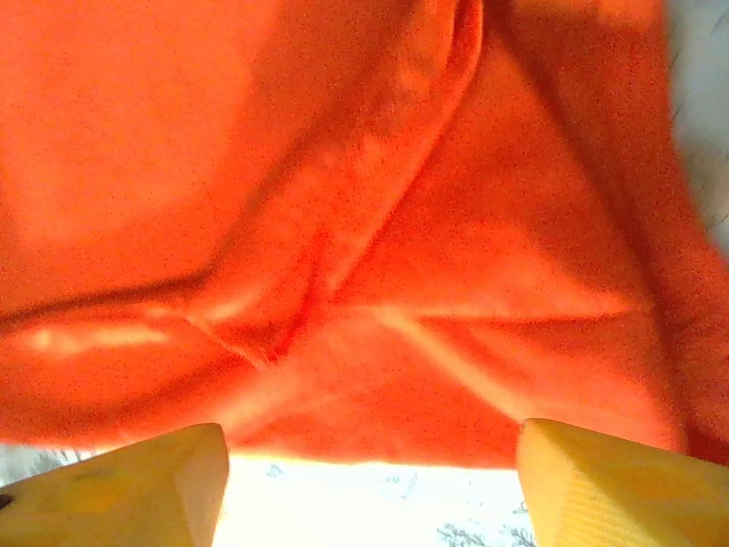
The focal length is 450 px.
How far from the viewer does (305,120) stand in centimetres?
16.3

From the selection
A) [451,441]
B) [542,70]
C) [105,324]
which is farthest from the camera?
[105,324]

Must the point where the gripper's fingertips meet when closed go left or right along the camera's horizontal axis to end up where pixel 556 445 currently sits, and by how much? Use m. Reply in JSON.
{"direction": "right", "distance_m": 0.032}

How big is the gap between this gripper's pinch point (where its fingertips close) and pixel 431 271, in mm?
73

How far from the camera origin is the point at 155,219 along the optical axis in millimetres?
212

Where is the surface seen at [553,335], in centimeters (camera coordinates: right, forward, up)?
(6.0, 14.2, -2.0)

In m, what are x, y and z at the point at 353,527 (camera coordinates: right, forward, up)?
(-0.007, 0.229, -0.132)

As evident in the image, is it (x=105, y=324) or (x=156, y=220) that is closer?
(x=156, y=220)

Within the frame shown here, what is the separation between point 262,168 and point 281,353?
76 mm

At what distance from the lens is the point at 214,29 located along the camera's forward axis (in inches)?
6.54

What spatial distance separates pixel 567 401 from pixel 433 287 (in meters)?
0.058

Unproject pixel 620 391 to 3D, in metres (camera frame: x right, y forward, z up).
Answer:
(0.079, 0.138, -0.037)

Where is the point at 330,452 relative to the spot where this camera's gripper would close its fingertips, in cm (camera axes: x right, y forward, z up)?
(-1.8, 11.3, -4.8)

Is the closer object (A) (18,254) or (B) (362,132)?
(B) (362,132)

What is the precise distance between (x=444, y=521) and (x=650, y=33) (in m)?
0.201

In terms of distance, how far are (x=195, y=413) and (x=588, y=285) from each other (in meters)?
0.183

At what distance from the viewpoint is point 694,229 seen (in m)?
0.125

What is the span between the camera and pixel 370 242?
16.1cm

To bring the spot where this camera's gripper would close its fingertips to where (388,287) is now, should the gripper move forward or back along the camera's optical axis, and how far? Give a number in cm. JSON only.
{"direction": "forward", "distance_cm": 6.8}

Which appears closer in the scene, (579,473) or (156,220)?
(579,473)

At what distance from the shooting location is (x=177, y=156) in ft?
0.637

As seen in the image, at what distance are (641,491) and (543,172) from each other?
0.091m

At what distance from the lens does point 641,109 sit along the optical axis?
121 mm

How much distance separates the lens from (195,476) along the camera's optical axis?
0.078 m

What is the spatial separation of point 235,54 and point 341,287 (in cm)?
9.7

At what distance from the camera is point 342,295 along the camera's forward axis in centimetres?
17.1

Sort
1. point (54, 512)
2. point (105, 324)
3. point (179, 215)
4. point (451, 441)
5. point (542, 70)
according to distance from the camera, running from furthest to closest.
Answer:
point (105, 324), point (179, 215), point (451, 441), point (542, 70), point (54, 512)
